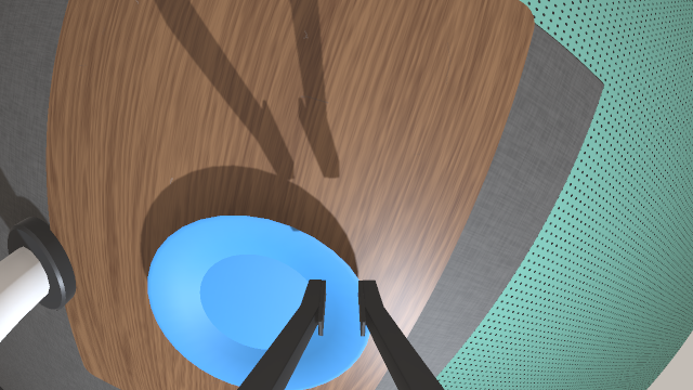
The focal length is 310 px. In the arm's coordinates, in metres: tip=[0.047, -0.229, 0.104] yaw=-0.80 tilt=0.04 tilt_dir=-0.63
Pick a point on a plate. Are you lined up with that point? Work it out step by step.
Plate: pixel (251, 296)
Where the gripper would land: (340, 262)
Gap right in the picture ≈ -0.060 m
Gap up in the picture ≈ -0.039 m
Picture right, in the arm's axes = (cos(yaw), sin(yaw)) = (cos(-0.80), sin(-0.80)) = (0.697, -0.717)
Picture up, in the arm's axes = (-sin(yaw), cos(yaw)) = (0.717, 0.697)
Move = gap right · picture right + gap up · picture up = -0.060 · (0.697, -0.717) + (-0.039) · (0.717, 0.697) = (-0.070, 0.016) m
Goal = tip + move = (0.047, -0.229) + (-0.070, 0.016) = (-0.023, -0.213) m
Distance to move = √((-0.070)² + 0.016²) = 0.072 m
Lined up (within 0.02 m)? 0.072 ≥ 0.02, so no
